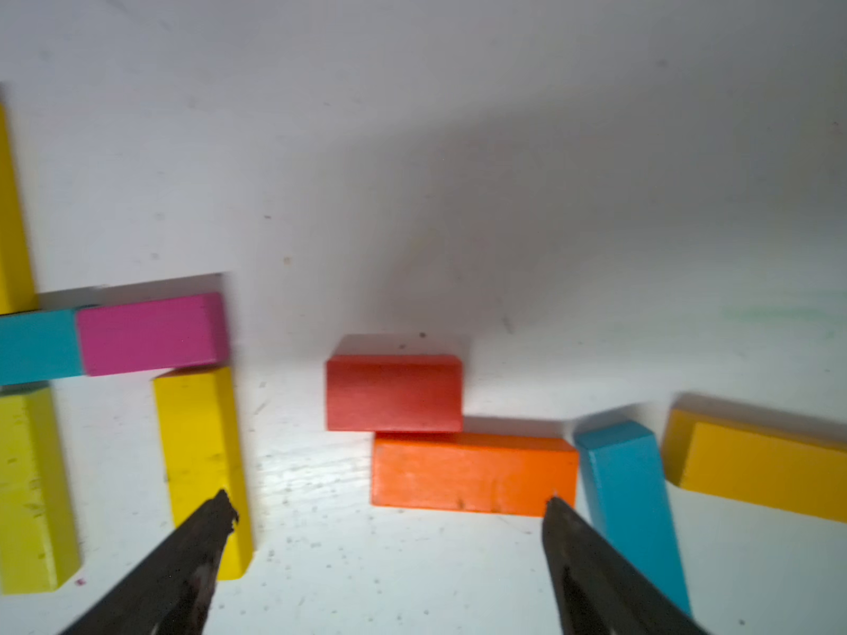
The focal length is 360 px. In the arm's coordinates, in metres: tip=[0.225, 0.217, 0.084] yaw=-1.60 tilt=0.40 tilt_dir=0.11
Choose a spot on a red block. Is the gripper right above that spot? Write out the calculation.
Red block: at (394, 393)
Going straight down, the gripper lands at: (385, 429)
Error right in the image ≈ 0.004 m
Error up in the image ≈ 0.015 m
Image right, in the arm's axes = (cos(yaw), sin(yaw)) = (cos(-1.60), sin(-1.60)) = (-0.029, -1.000)
Image up, in the arm's axes = (-sin(yaw), cos(yaw)) = (1.000, -0.029)
Move = error right × image right + error up × image up = 0.004 × (-0.029, -1.000) + 0.015 × (1.000, -0.029) = (0.015, -0.004) m
Goal = tip + move = (0.225, 0.217) + (0.015, -0.004) = (0.240, 0.213) m
Distance to move = √(0.015² + (-0.004)²) = 0.016 m
Lined up (within 0.02 m)? 0.016 < 0.02, so yes
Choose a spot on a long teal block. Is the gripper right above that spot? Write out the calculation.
Long teal block: at (622, 478)
Going straight down, the gripper lands at: (385, 429)
Error right in the image ≈ 0.103 m
Error up in the image ≈ -0.019 m
Image right, in the arm's axes = (cos(yaw), sin(yaw)) = (cos(-1.60), sin(-1.60)) = (-0.029, -1.000)
Image up, in the arm's axes = (-sin(yaw), cos(yaw)) = (1.000, -0.029)
Move = error right × image right + error up × image up = 0.103 × (-0.029, -1.000) + (-0.019) × (1.000, -0.029) = (-0.022, -0.102) m
Goal = tip + move = (0.225, 0.217) + (-0.022, -0.102) = (0.203, 0.115) m
Distance to move = √((-0.022)² + (-0.102)²) = 0.104 m
Lined up (within 0.02 m)? 0.104 ≥ 0.02, so no
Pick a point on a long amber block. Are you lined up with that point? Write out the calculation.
Long amber block: at (775, 472)
Going straight down, the gripper lands at: (385, 429)
Error right in the image ≈ 0.165 m
Error up in the image ≈ -0.014 m
Image right, in the arm's axes = (cos(yaw), sin(yaw)) = (cos(-1.60), sin(-1.60)) = (-0.029, -1.000)
Image up, in the arm's axes = (-sin(yaw), cos(yaw)) = (1.000, -0.029)
Move = error right × image right + error up × image up = 0.165 × (-0.029, -1.000) + (-0.014) × (1.000, -0.029) = (-0.019, -0.165) m
Goal = tip + move = (0.225, 0.217) + (-0.019, -0.165) = (0.206, 0.052) m
Distance to move = √((-0.019)² + (-0.165)²) = 0.166 m
Lined up (within 0.02 m)? 0.166 ≥ 0.02, so no
